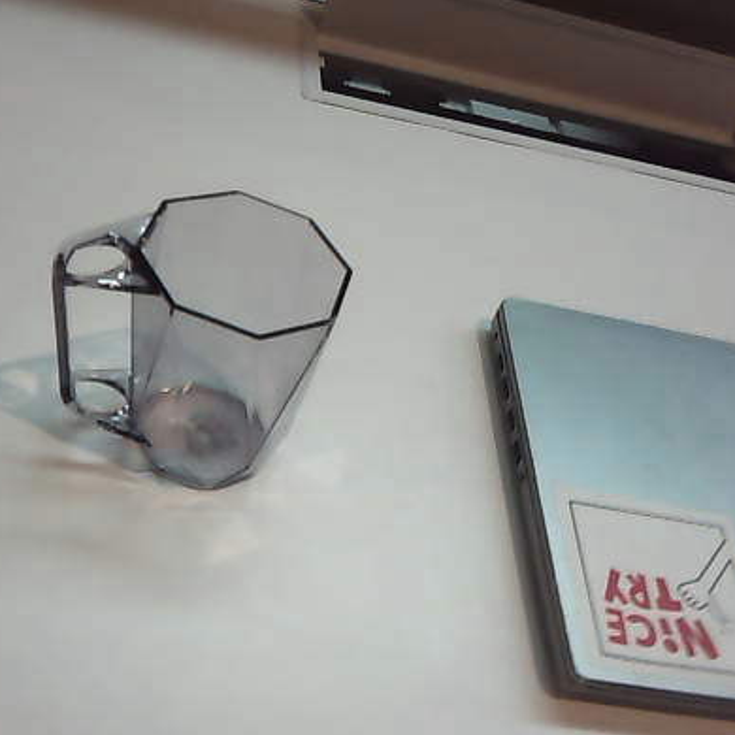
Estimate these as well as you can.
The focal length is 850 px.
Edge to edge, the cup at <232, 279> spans 4 inches.
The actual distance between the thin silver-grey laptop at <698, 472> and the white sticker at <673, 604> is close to 3 inches.
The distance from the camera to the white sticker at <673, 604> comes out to 14 inches.
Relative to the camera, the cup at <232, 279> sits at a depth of 14 inches.
